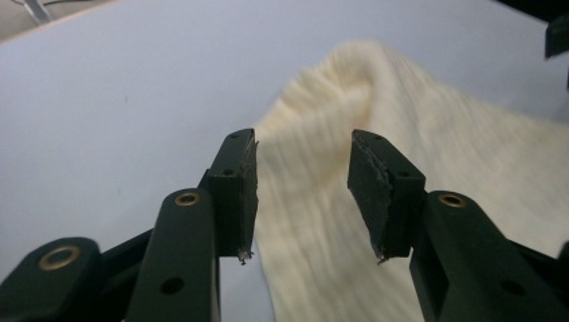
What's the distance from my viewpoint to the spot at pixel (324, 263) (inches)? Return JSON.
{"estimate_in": 6.3}
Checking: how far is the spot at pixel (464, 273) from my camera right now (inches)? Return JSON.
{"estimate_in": 2.1}
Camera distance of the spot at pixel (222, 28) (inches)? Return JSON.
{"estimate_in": 10.6}
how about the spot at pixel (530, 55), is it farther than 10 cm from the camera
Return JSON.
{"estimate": true}
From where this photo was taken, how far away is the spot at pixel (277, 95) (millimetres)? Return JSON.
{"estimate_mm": 226}
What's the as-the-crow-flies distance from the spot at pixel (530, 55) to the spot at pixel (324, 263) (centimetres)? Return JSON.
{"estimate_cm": 27.3}
